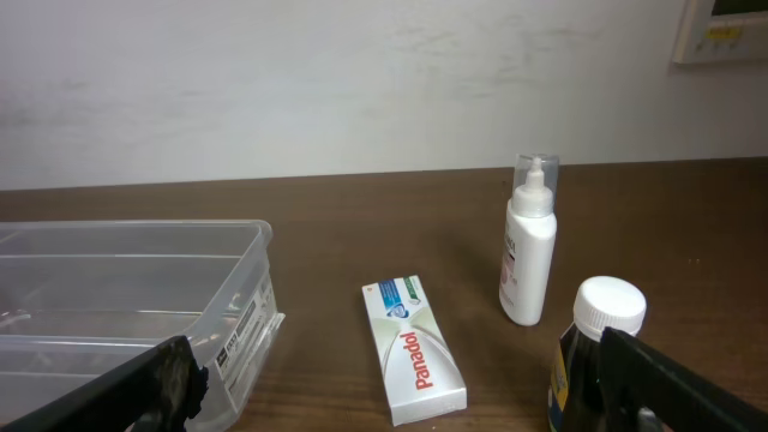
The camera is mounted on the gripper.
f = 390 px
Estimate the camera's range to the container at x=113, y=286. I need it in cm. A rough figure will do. 36
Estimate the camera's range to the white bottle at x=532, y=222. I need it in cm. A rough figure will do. 28
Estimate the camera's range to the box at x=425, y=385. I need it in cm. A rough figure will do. 26
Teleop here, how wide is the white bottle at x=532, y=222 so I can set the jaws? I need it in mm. 34
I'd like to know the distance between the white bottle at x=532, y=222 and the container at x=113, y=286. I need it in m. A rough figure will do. 0.37
